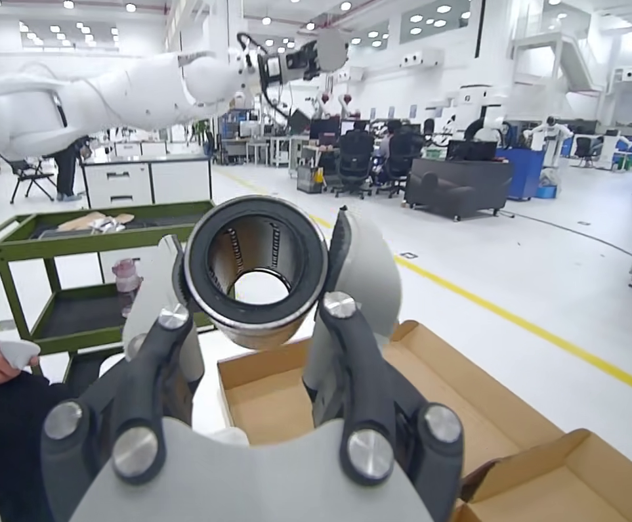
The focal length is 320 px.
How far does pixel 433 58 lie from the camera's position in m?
5.711

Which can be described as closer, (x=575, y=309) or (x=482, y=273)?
(x=575, y=309)

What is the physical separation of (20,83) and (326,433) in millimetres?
582

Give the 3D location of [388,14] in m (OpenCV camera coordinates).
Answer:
(1.489, -4.982, 6.092)

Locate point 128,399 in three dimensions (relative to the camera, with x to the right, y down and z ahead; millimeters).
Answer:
(-41, 30, 64)

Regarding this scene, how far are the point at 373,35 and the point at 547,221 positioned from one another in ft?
17.109

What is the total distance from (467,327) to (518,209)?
286.8 centimetres

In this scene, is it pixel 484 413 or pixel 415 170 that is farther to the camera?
pixel 415 170

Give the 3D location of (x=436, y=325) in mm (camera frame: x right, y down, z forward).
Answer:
(640, 346, 1825)

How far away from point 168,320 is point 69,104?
529mm

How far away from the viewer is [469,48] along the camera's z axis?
17.351 feet

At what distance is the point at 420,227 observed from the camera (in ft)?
10.947

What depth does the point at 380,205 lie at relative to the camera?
4.082 m

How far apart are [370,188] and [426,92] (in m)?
2.650

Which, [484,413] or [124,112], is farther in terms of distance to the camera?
[484,413]

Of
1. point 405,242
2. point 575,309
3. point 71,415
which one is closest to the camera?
point 71,415

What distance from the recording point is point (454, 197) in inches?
138.90

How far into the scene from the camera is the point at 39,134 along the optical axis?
382 mm

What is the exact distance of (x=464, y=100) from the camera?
3.897 m

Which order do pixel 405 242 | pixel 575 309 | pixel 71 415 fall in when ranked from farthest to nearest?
pixel 405 242, pixel 575 309, pixel 71 415

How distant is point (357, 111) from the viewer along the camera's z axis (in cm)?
580.2

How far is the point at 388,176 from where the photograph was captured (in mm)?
4655

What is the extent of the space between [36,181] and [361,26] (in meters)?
6.749
